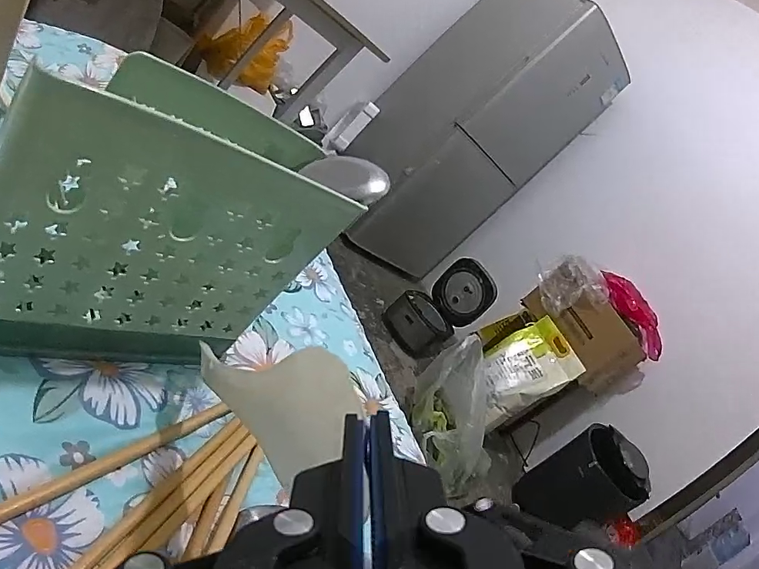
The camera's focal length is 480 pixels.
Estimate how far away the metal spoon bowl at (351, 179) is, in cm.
27.4
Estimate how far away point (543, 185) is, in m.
2.271
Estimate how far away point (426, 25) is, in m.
2.067
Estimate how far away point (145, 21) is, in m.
1.050
